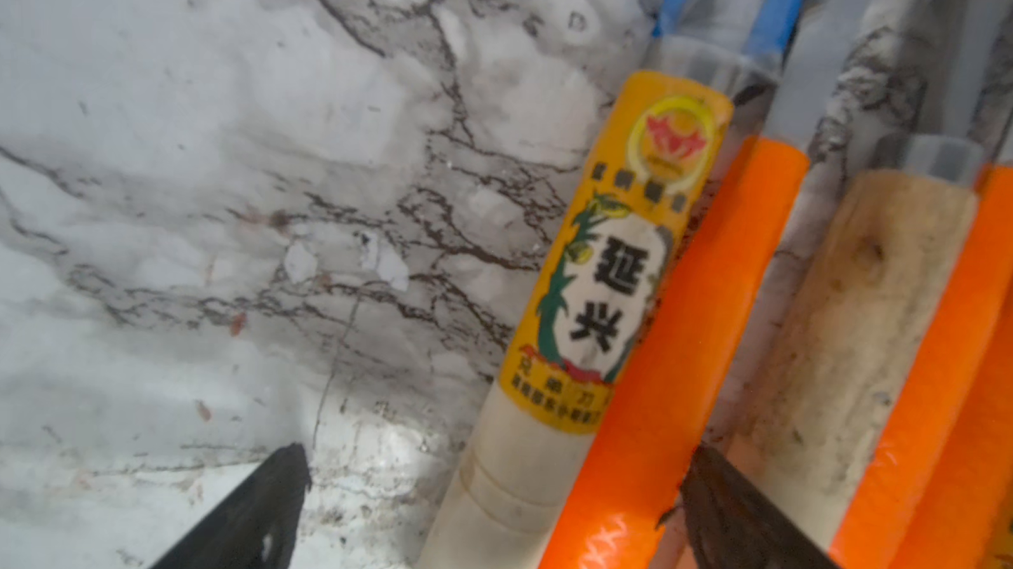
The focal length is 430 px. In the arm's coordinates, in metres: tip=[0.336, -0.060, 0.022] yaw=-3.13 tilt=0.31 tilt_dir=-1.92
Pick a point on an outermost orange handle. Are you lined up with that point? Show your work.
Outermost orange handle: at (607, 532)
Going straight down, the gripper lands at: (484, 466)
Offset right in the image ≈ 0.026 m
Offset up in the image ≈ -0.011 m
Image right, in the arm's axes = (cos(yaw), sin(yaw)) = (cos(-3.13), sin(-3.13)) = (-1.000, -0.012)
Image up, in the arm's axes = (-sin(yaw), cos(yaw)) = (0.012, -1.000)
Move = offset right * image right + offset up * image up = 0.026 * (-1.000, -0.012) + (-0.011) * (0.012, -1.000) = (-0.026, 0.011) m
Goal = tip + move = (0.336, -0.060) + (-0.026, 0.011) = (0.310, -0.049) m
Distance to move = sqrt((-0.026)^2 + 0.011^2) = 0.028 m
Lined up (within 0.02 m)? 0.028 >= 0.02, so no
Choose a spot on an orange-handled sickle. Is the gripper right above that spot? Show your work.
Orange-handled sickle: at (933, 567)
Going straight down, the gripper lands at: (484, 466)
Offset right in the image ≈ 0.116 m
Offset up in the image ≈ -0.035 m
Image right, in the arm's axes = (cos(yaw), sin(yaw)) = (cos(-3.13), sin(-3.13)) = (-1.000, -0.012)
Image up, in the arm's axes = (-sin(yaw), cos(yaw)) = (0.012, -1.000)
Move = offset right * image right + offset up * image up = 0.116 * (-1.000, -0.012) + (-0.035) * (0.012, -1.000) = (-0.116, 0.034) m
Goal = tip + move = (0.336, -0.060) + (-0.116, 0.034) = (0.220, -0.026) m
Distance to move = sqrt((-0.116)^2 + 0.034^2) = 0.121 m
Lined up (within 0.02 m)? 0.121 >= 0.02, so no
